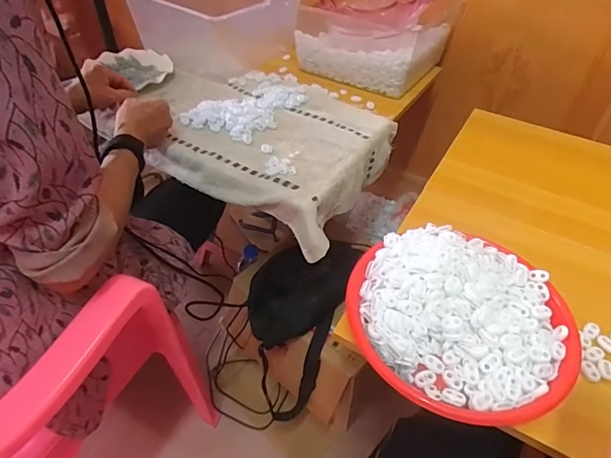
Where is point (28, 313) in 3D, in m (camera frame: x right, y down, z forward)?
(-0.291, 0.088, 0.459)

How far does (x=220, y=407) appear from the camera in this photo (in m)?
0.900

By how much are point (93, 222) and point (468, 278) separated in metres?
0.407

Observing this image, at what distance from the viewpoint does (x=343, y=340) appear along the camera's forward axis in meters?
0.471

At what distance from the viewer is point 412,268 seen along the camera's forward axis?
0.488m

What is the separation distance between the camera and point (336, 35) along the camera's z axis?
881 millimetres

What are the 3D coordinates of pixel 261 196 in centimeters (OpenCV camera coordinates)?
(-6.6, -4.8, 64.1)

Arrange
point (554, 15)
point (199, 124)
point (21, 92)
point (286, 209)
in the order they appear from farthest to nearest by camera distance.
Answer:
point (554, 15) > point (199, 124) > point (286, 209) > point (21, 92)

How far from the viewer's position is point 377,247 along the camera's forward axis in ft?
1.735

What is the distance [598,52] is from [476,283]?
652 mm

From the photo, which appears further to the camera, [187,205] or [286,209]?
[187,205]

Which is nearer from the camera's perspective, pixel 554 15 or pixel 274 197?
pixel 274 197

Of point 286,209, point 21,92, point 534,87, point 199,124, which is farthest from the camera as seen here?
point 534,87

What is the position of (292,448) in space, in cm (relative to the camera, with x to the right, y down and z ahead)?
(-2.5, 42.7, 85.2)

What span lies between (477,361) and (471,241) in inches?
5.94

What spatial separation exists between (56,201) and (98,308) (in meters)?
0.143

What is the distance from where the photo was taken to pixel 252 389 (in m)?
0.915

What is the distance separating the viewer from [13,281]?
437 millimetres

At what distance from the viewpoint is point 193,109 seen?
2.496 ft

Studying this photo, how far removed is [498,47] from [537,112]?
0.168 m

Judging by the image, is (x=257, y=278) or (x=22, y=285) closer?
(x=22, y=285)

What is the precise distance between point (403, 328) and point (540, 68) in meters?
0.734

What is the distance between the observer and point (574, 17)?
0.805 metres
